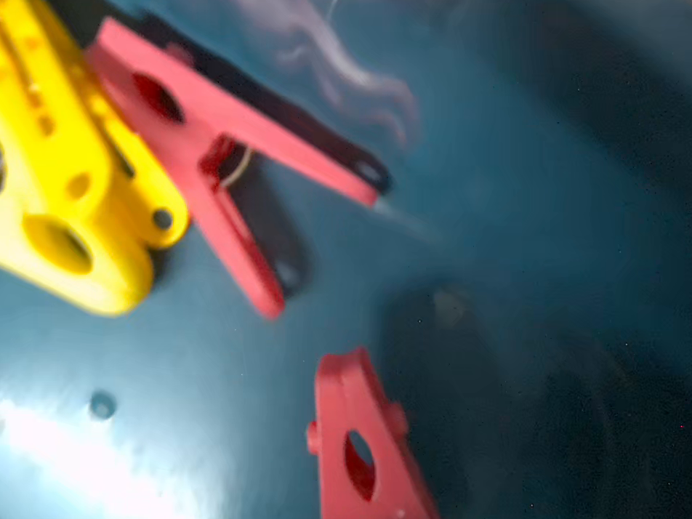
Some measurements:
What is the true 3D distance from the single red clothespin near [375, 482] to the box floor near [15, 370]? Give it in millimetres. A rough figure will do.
80 mm

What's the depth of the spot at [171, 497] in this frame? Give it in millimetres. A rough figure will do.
104 mm

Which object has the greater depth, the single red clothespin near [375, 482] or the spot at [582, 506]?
the spot at [582, 506]

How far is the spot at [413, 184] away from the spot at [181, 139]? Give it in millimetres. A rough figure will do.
46 mm

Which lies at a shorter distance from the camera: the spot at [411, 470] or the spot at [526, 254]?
the spot at [411, 470]

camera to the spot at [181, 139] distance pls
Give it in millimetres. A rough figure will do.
89 mm

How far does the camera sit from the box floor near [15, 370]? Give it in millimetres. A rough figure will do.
102 mm

